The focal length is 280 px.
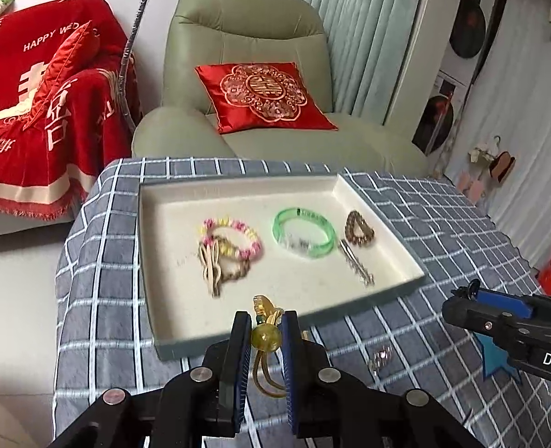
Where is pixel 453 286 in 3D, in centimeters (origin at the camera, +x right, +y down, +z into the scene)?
(24.7, 8.1, 33.0)

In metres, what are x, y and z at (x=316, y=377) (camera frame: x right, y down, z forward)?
(0.012, 0.044, 0.074)

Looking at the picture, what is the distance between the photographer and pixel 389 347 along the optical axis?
0.241 m

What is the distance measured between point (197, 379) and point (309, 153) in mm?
736

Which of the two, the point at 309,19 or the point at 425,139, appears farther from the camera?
the point at 425,139

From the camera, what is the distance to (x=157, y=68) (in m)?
1.266

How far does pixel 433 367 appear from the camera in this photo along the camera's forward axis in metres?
0.227

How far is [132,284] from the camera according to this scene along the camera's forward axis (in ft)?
0.786

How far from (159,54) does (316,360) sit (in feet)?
5.272

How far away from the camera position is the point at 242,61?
1.029m

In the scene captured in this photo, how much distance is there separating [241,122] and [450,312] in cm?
80.2

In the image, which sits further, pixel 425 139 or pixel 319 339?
pixel 425 139

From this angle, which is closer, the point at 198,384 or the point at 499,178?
the point at 198,384

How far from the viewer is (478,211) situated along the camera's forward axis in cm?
56.0

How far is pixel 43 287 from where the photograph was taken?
72.9 centimetres

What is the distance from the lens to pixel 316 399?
0.068 m

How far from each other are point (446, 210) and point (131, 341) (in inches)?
22.58

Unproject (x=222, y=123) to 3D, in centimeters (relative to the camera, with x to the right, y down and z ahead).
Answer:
(-16.3, -32.0, 85.2)

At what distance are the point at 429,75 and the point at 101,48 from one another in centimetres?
154.4

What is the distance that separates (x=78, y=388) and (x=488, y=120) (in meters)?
2.721

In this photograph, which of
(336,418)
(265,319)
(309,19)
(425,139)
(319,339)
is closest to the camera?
(336,418)

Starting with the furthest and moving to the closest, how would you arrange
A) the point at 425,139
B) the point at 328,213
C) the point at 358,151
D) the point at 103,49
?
the point at 425,139
the point at 103,49
the point at 358,151
the point at 328,213

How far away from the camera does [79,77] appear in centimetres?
57.1
